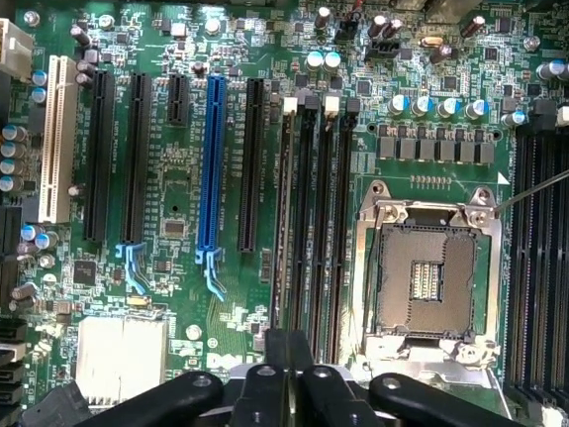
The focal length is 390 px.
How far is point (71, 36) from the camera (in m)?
0.213
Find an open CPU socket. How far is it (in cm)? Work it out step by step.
Position in the image: (427, 279)
Edge pixels: (353, 277), (497, 286)
Apparent size = sqrt((497 - 353)^2 + (286 - 277)^2) = 144 px
Physical size ≈ 7.7 cm
Distance from the camera = focal length * physical size / apparent size = 390 * 7.7 / 144 = 20.9 cm
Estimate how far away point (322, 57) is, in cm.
21.0
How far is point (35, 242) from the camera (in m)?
0.209
